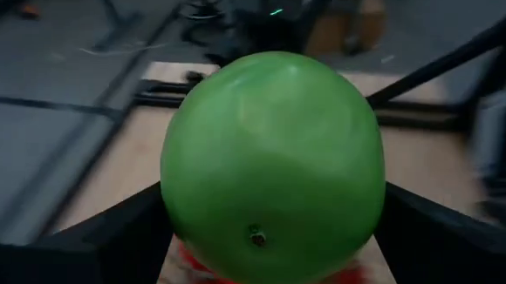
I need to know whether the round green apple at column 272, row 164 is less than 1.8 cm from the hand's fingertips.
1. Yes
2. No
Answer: 2
